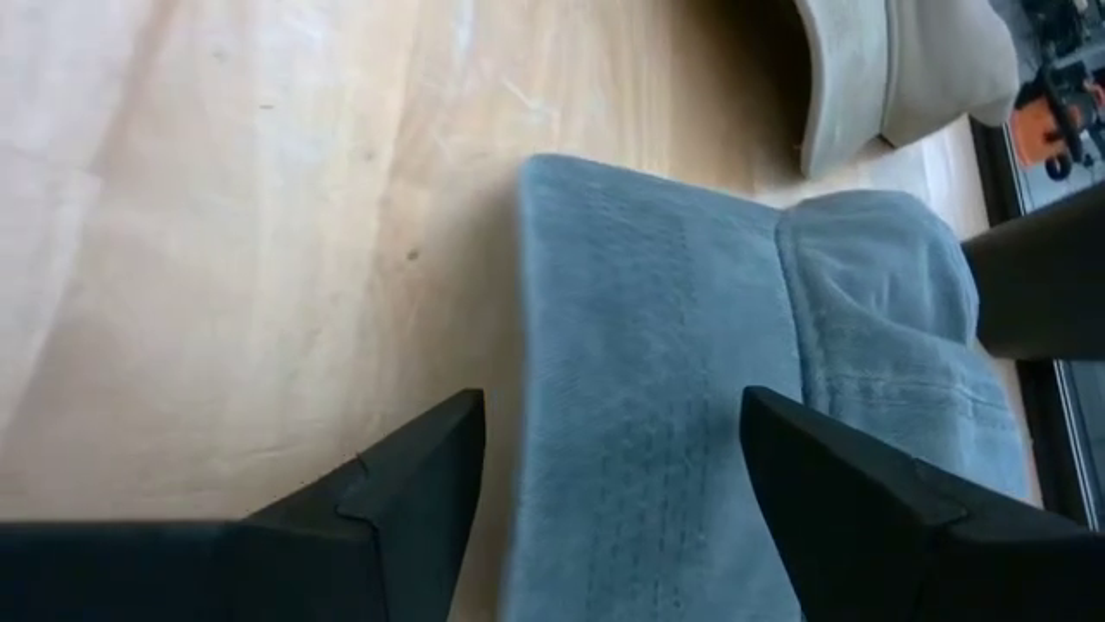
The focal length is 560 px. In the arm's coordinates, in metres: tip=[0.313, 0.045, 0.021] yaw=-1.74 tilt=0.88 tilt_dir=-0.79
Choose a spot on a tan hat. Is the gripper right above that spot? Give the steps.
Tan hat: pixel (910, 57)
Spot straight below the gripper: (611, 410)
Offset right in the image ≈ 0.174 m
Offset up in the image ≈ 0.171 m
Image right, in the arm's axes = (cos(yaw), sin(yaw)) = (cos(-1.74), sin(-1.74)) = (-0.168, -0.986)
Image up, in the arm's axes = (-sin(yaw), cos(yaw)) = (0.986, -0.168)
Move = offset right × image right + offset up × image up = 0.174 × (-0.168, -0.986) + 0.171 × (0.986, -0.168) = (0.139, -0.200) m
Target = tip + move = (0.313, 0.045) + (0.139, -0.200) = (0.452, -0.155) m
Length of the move = √(0.139² + (-0.200)²) = 0.244 m
Lined up (within 0.02 m)? 0.244 ≥ 0.02, so no
